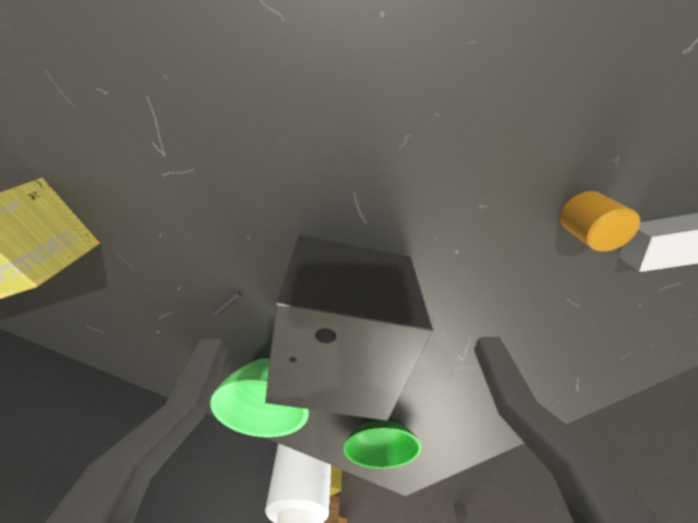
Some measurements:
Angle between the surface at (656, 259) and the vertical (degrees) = 90
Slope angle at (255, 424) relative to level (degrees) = 73
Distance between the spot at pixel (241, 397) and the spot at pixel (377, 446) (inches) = 7
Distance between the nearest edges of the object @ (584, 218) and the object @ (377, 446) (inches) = 9
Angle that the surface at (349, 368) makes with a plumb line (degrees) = 90
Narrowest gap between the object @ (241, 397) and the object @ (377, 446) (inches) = 3
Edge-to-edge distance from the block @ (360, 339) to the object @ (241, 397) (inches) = 1
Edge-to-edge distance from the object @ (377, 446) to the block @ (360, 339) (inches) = 4
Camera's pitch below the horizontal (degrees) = 58
